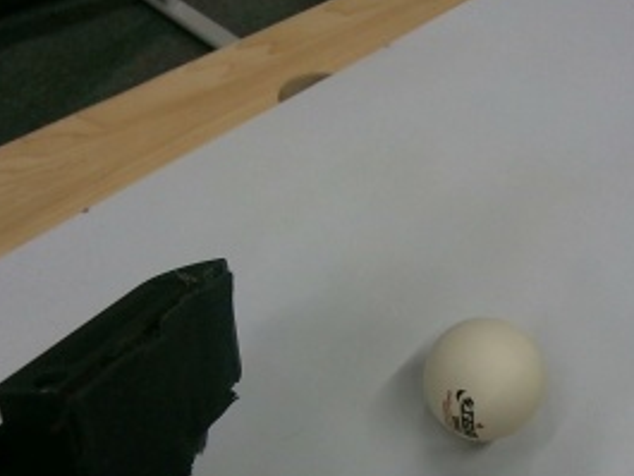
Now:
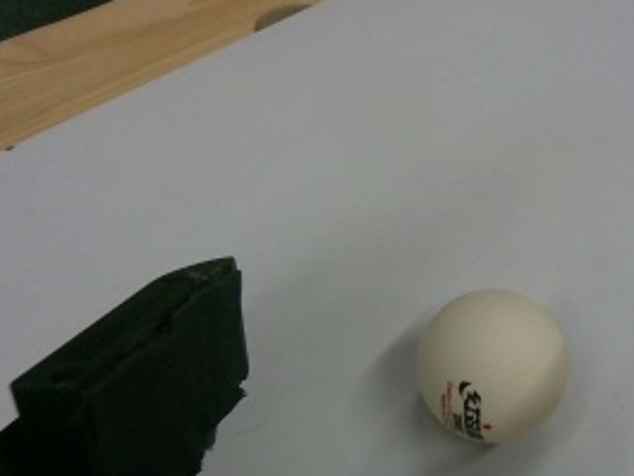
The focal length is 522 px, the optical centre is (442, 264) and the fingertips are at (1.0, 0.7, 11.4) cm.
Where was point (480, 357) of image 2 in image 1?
[473, 369]
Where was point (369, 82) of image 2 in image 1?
[380, 141]
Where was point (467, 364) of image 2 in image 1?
[462, 376]
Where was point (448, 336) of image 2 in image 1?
[447, 354]
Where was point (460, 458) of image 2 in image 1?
[458, 455]
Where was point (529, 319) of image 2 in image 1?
[515, 339]
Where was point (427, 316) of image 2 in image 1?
[430, 341]
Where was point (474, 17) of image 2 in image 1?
[472, 81]
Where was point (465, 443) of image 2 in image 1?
[463, 442]
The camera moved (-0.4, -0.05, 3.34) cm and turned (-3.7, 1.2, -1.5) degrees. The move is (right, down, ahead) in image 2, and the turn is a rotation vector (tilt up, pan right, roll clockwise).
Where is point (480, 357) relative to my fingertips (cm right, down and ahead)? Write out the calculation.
In image 1: (473, 369)
Lens distortion: small
With the camera's turn undone = (473, 369) rotated by (3.7, -1.2, 1.5) degrees = (459, 335)
Shift in y = 335 - 357 = -22 px
Pixels from centre = 335 - 264 = 71 px
Depth = (focal length * move down - pixels from centre * move ahead) / shift = (522 * (-0.05) - 71 * 3.34) / (-22) = (-26.1 - 237.14) / (-22) = -263.24 / (-22) = 12.0 cm
Right of the camera = (x - centre x) * depth / focal length = (480 - 442) * 12.0 / 522 = 0.9 cm
Down from the camera = (y - centre y) * depth / focal length = (357 - 264) * 12.0 / 522 = 2.1 cm
Offset = (right, down, depth) - fingertips = (0.9, 2.1, 12.0) - (1.0, 0.7, 11.4) = (-0.1, 1.4, 0.6) cm
Between the fingers? maybe
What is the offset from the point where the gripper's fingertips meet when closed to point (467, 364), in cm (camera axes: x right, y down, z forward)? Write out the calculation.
In image 1: (462, 376)
Lens distortion: small
With the camera's turn undone = (462, 376) rotated by (3.7, -1.2, 1.5) degrees = (448, 341)
Shift in y = 341 - 364 = -23 px
Pixels from centre = 341 - 264 = 77 px
Depth = (focal length * move down - pixels from centre * move ahead) / shift = (522 * (-0.05) - 77 * 3.34) / (-23) = (-26.1 - 257.18) / (-23) = -283.28 / (-23) = 12.3 cm
Right of the camera = (x - centre x) * depth / focal length = (467 - 442) * 12.3 / 522 = 0.6 cm
Down from the camera = (y - centre y) * depth / focal length = (364 - 264) * 12.3 / 522 = 2.4 cm
Offset = (right, down, depth) - fingertips = (0.6, 2.4, 12.3) - (1.0, 0.7, 11.4) = (-0.4, 1.7, 0.9) cm
Between the fingers? no
